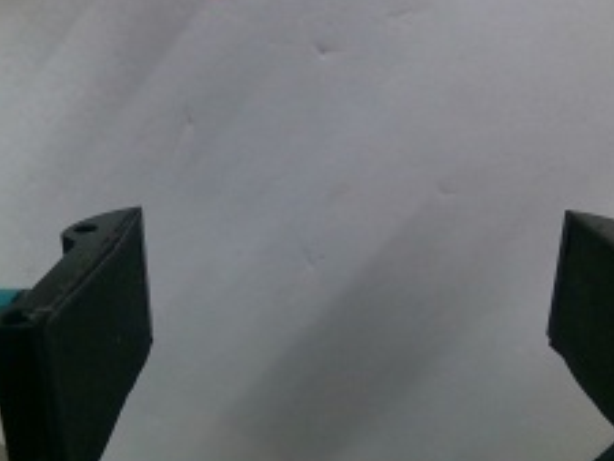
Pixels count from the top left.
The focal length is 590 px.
Does the gap between the lens and point (x=547, y=118) exceed 2.8 inches?
=> yep
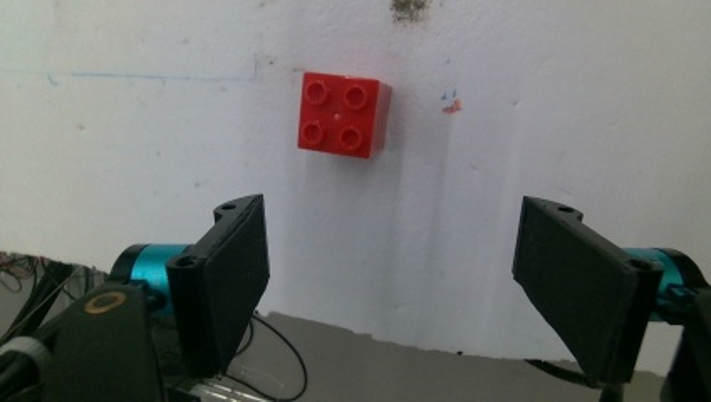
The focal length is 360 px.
Does the gap between the lens and point (x=153, y=285) exceed 4.7 inches?
=> nope
